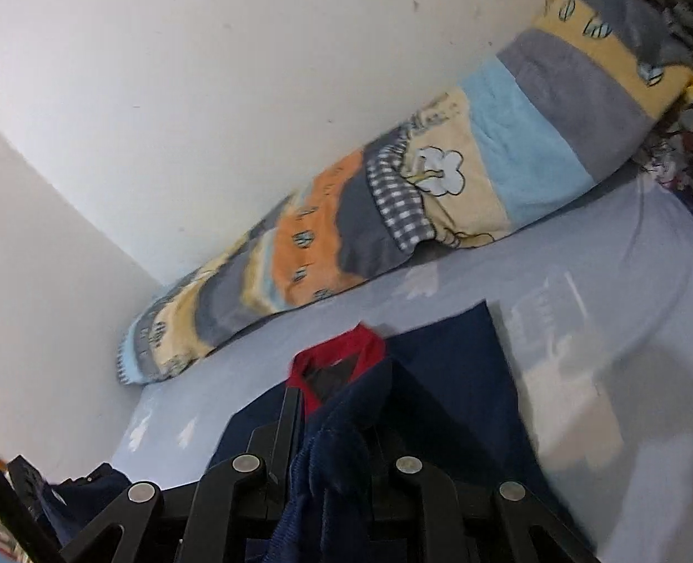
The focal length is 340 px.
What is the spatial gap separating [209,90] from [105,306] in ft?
3.114

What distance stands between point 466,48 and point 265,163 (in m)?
0.750

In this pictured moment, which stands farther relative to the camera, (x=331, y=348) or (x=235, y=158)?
(x=235, y=158)

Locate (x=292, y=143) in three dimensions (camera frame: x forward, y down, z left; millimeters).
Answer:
(1034, -449, 168)

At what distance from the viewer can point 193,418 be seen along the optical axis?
27.08 inches

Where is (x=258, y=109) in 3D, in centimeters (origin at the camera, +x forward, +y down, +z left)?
(96.0, -54.9, 26.6)

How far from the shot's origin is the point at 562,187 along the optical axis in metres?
0.381

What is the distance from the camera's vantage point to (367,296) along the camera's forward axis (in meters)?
0.579

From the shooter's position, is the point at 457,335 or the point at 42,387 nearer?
the point at 457,335

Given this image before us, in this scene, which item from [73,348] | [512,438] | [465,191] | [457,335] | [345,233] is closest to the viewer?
[512,438]

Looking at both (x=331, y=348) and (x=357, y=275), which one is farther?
(x=357, y=275)

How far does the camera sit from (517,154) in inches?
16.02

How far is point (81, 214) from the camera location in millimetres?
1209

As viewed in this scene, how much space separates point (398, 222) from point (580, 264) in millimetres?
263

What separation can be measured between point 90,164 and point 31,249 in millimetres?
429

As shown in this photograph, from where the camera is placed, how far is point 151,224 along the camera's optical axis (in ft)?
4.131

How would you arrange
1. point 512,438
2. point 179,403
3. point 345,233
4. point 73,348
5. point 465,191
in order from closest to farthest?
point 512,438
point 465,191
point 345,233
point 179,403
point 73,348

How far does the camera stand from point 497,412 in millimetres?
271

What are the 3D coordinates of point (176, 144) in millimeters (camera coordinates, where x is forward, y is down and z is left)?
(1030, -498, 584)

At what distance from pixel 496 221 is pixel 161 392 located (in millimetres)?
1058

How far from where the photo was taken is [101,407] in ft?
3.177

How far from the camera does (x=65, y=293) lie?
1025 mm

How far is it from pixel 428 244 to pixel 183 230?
1.078 m
